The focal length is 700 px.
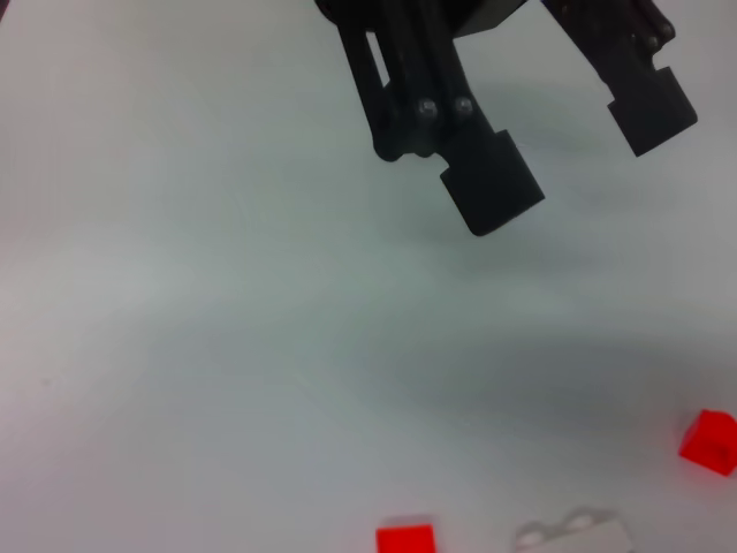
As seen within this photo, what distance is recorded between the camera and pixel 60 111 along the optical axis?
31.2 cm

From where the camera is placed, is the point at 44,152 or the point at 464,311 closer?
the point at 464,311

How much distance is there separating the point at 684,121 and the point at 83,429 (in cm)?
19.7

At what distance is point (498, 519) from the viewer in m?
0.200

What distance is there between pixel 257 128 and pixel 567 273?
0.485ft

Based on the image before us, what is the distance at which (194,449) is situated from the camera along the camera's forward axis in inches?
8.30

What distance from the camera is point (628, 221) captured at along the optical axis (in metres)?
0.280

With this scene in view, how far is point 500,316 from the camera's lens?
9.73 inches

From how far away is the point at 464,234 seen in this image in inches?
10.71

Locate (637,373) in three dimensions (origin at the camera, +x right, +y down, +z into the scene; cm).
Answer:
(8.7, 3.1, 23.4)

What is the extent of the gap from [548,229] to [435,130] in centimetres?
12.5

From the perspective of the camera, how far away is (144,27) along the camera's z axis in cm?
35.8

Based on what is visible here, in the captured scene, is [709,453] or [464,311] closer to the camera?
[709,453]

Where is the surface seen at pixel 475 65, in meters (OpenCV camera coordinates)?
(0.049, -0.107, 0.347)

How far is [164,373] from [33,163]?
0.403 ft

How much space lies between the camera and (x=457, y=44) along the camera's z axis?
1.173ft

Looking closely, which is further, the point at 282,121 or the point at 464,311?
the point at 282,121
